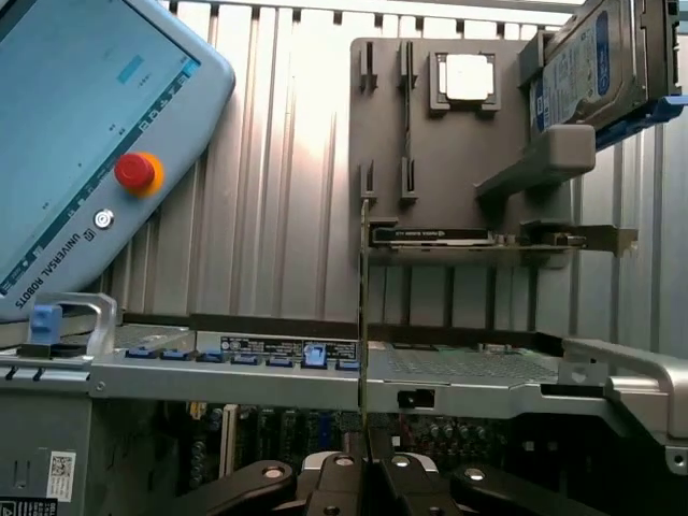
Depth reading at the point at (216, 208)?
about 39.5 centimeters
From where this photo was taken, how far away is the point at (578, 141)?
about 25.7 centimeters
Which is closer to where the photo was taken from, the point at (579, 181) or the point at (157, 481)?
the point at (157, 481)
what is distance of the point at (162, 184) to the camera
about 35.8 centimeters
